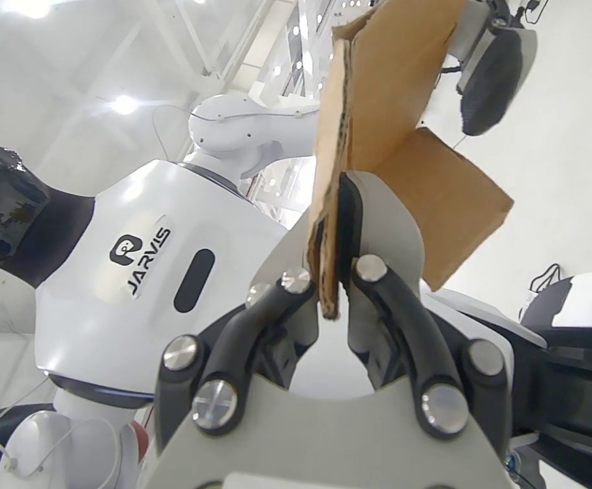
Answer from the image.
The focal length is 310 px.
Pixel <333, 359> vs pixel <503, 416>: is the first one farther from the camera? -> yes
Pixel <110, 403> vs pixel <252, 28>: is the first one farther from the camera? -> no
Pixel <167, 362> vs pixel <222, 77>: is the first one farther from the camera? -> no
Pixel <210, 115>: more than 100 cm from the lens or not? -> no
